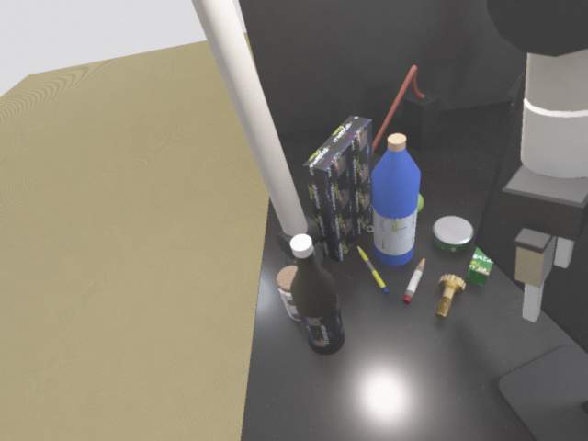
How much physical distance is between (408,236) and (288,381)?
1.224 ft

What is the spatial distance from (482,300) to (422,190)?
341 mm

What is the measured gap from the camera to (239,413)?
1.386 meters

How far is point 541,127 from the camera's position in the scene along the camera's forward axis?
0.706 ft

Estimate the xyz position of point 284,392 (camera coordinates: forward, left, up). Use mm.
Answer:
(645, 18, -320)

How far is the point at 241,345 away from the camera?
158.3 centimetres

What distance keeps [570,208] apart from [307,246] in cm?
31.1

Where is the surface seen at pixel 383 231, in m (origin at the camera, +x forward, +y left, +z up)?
(0.718, -0.185, -0.022)

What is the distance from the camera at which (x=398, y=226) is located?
692 millimetres

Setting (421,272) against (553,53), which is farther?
(421,272)

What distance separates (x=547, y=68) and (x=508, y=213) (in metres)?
0.098

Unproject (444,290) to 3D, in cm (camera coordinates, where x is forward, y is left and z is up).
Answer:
(69.6, -30.1, -14.1)

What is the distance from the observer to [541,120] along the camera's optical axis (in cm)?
21.3

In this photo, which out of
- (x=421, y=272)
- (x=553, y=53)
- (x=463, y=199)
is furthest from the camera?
(x=463, y=199)

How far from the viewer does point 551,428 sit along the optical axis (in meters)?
0.528

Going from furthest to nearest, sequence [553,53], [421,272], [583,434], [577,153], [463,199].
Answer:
[463,199] → [421,272] → [583,434] → [577,153] → [553,53]

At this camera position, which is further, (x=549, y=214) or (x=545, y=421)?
(x=545, y=421)

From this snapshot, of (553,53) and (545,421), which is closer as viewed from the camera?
(553,53)

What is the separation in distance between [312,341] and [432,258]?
0.338 meters

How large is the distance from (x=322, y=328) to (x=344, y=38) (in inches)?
32.86

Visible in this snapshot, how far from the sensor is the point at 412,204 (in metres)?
0.659

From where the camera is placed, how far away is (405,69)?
1.073m

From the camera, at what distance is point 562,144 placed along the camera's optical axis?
0.212 meters
